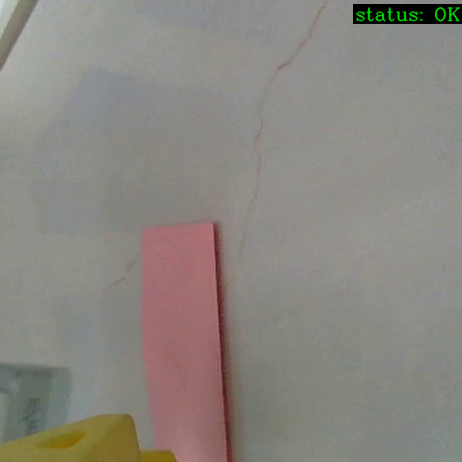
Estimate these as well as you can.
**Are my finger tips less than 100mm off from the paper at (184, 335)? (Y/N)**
N

